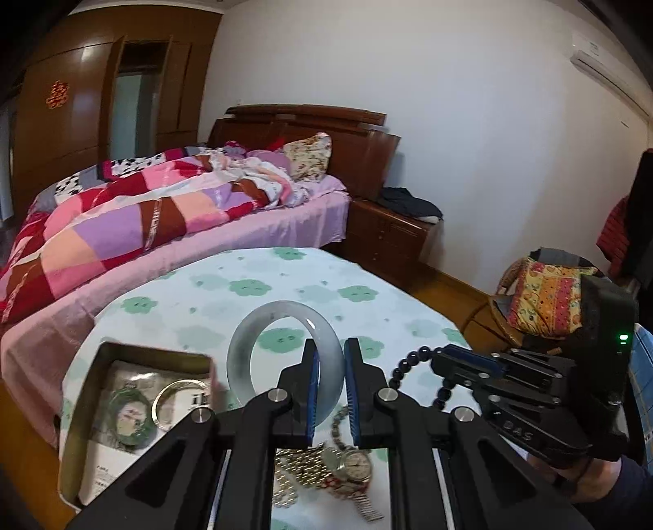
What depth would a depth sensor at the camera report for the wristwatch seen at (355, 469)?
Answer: 0.6 ft
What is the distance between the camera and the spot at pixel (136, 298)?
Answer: 1.0 ft
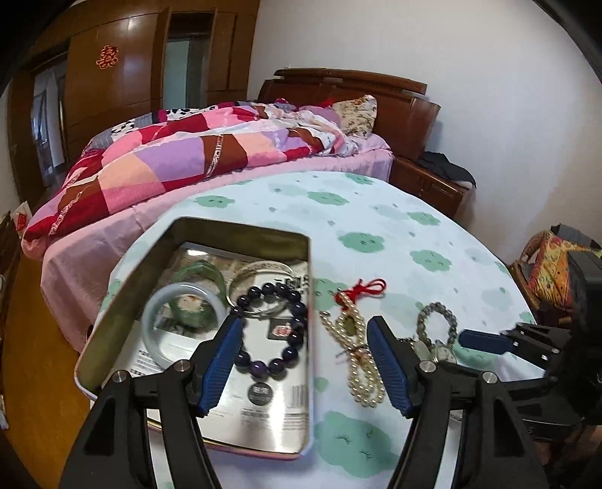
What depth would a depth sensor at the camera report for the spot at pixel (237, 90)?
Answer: 8.5 ft
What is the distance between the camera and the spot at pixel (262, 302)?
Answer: 0.7 ft
